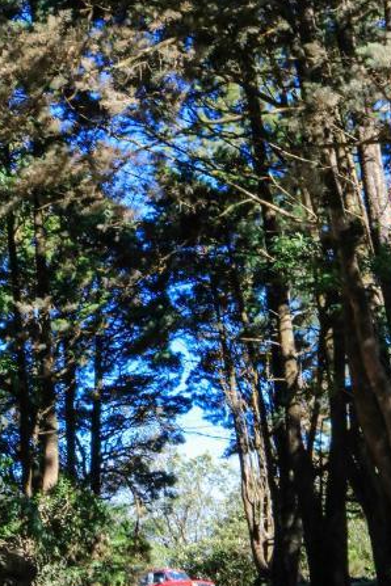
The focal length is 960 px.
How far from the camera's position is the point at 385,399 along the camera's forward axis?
11.2 meters

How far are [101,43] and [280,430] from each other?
11870 millimetres

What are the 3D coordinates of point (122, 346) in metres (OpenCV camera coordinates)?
(-1.68, 1.25, 22.08)

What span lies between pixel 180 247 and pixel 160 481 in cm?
1117

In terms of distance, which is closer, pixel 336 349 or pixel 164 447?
pixel 336 349

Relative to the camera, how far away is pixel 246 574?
38067 mm

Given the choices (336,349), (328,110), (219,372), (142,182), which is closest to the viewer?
(328,110)

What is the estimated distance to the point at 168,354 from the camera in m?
21.8

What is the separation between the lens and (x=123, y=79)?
11.7 meters

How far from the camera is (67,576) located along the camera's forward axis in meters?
17.8

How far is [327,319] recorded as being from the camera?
16.6 meters

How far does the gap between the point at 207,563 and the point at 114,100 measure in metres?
36.7

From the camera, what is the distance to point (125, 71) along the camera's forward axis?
1152 cm

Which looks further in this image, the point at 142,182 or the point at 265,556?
the point at 265,556

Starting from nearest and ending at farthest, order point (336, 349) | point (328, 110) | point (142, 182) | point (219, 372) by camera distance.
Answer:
1. point (328, 110)
2. point (142, 182)
3. point (336, 349)
4. point (219, 372)

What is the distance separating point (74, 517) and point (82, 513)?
337mm

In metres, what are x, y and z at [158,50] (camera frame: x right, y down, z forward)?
(-0.45, -2.91, 11.54)

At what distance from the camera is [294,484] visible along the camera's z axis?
66.5 feet

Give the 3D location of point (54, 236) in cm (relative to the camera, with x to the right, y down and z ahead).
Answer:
(-283, -113, 1921)

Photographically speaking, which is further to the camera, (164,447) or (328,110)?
(164,447)

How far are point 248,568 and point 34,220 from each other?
2322 cm

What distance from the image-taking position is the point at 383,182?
13.3m

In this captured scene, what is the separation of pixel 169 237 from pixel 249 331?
146 inches
